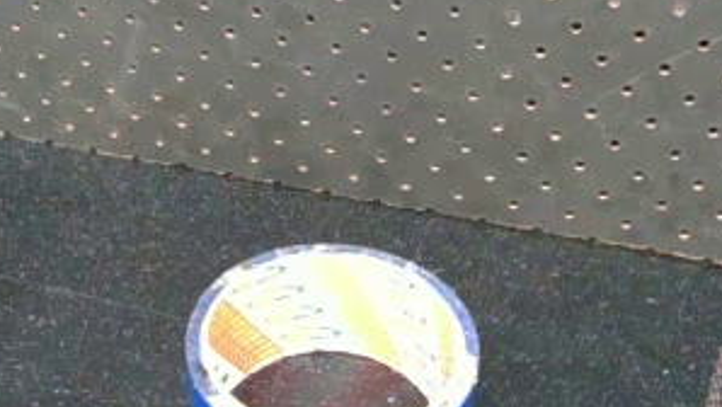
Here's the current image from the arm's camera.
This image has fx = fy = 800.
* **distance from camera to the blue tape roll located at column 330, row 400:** 300 mm.
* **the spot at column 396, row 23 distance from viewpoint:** 349 mm.
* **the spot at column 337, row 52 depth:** 363 mm.
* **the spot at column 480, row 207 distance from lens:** 388 mm.
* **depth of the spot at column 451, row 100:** 362 mm.
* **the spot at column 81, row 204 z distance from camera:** 387 mm.
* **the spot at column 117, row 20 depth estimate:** 380 mm.
